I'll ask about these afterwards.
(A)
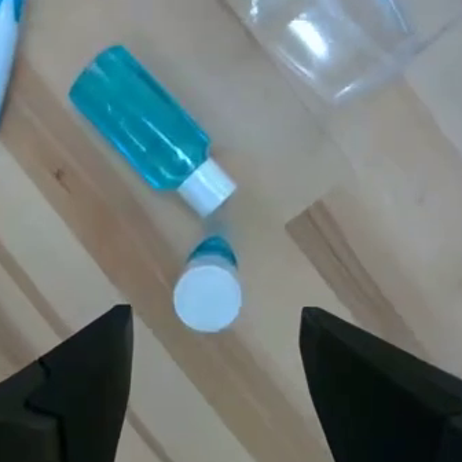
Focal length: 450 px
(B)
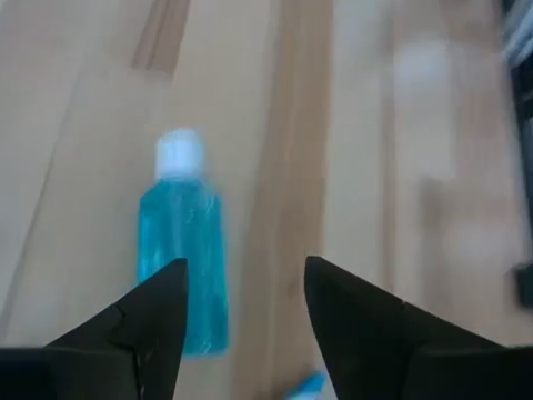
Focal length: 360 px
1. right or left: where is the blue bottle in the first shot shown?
left
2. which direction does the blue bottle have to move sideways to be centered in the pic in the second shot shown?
right
